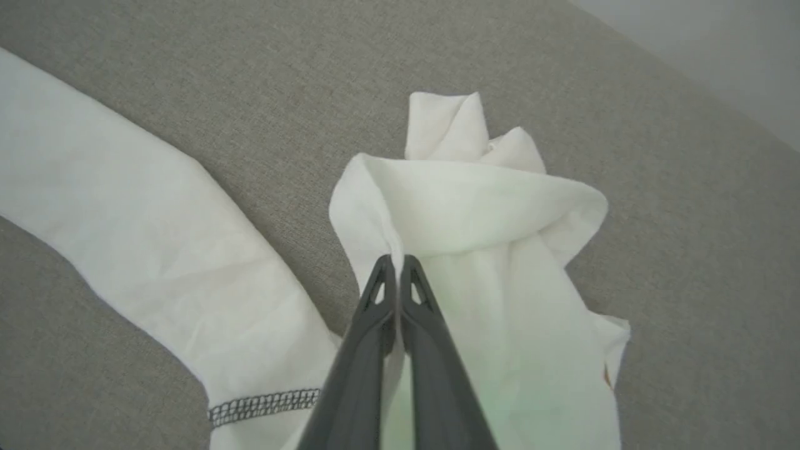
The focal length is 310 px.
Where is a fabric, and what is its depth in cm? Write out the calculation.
Pixel: (107, 192)
Endpoints: (94, 290), (214, 182)
Span in pixels = sqrt((214 - 94)^2 + (290 - 182)^2) = 161 px
True span: about 8.4 cm
Distance = focal length * true span / span in pixels = 310 * 8.4 / 161 = 16.2 cm
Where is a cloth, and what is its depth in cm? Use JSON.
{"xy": [465, 207], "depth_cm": 14.7}
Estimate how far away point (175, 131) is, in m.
0.176
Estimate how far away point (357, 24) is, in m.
0.210
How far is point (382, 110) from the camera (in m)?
0.195
